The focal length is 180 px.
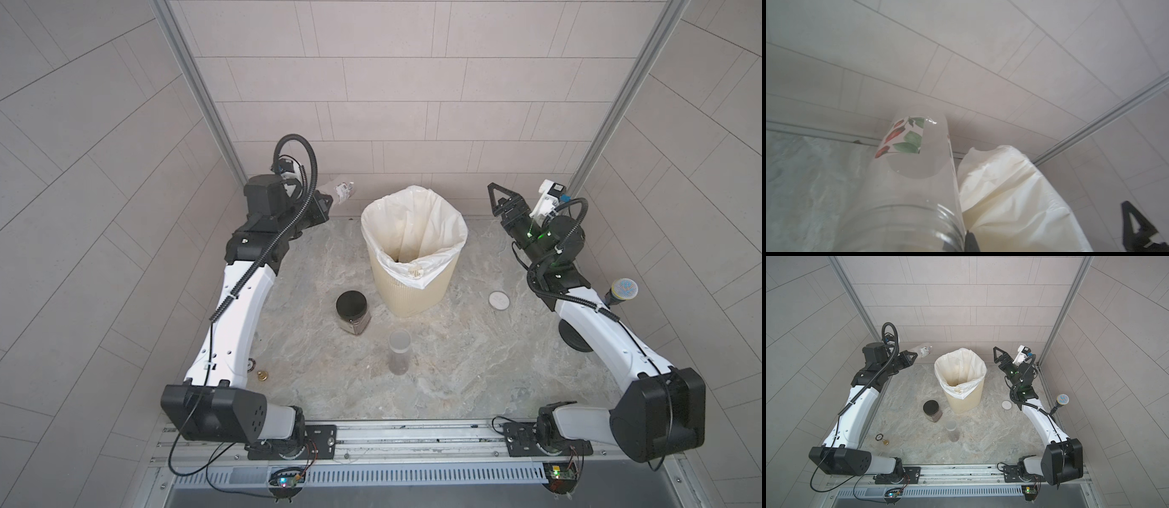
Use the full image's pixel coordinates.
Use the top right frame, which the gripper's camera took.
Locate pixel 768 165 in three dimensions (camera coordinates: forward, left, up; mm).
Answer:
(353, 418, -77)

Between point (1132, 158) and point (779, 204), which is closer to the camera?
point (779, 204)

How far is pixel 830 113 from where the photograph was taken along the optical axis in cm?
45.9

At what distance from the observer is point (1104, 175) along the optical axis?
0.723 meters

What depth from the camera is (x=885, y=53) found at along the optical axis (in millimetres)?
390

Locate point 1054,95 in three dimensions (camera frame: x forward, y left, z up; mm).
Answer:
(595, -279, 91)

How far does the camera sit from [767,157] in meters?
0.359

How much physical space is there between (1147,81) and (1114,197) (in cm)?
40.2

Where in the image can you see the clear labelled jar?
[906,190]

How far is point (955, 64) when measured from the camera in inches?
17.39

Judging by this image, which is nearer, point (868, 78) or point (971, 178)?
point (971, 178)

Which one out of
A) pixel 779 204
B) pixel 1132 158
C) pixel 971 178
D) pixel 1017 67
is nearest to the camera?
pixel 971 178

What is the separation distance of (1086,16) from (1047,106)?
27.6 centimetres

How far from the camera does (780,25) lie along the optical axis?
31.5 cm

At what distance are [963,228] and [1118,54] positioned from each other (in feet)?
2.102

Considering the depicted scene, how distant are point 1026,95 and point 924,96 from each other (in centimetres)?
31.4

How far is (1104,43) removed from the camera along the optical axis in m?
0.476

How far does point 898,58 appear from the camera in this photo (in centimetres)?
40.4
